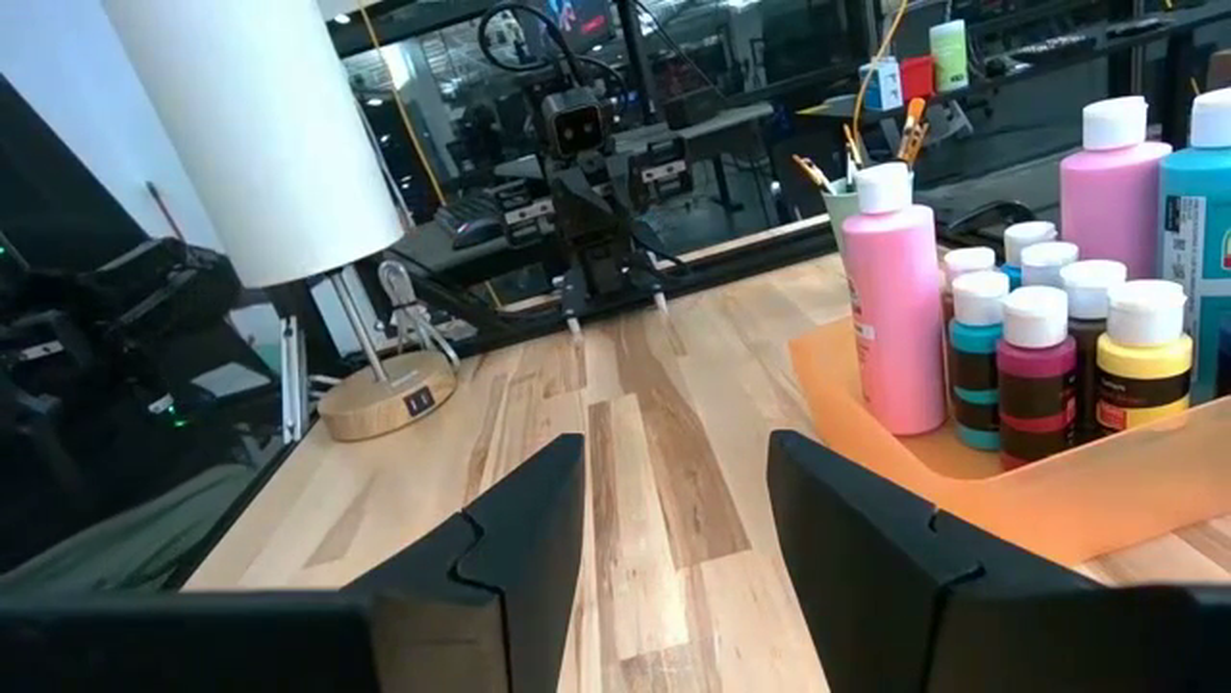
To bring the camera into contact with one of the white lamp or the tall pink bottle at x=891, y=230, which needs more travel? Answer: the white lamp
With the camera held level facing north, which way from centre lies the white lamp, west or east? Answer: west
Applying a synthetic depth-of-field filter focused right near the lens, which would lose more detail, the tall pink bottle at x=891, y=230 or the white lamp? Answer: the white lamp
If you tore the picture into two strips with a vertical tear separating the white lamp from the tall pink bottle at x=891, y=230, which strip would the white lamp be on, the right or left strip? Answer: left
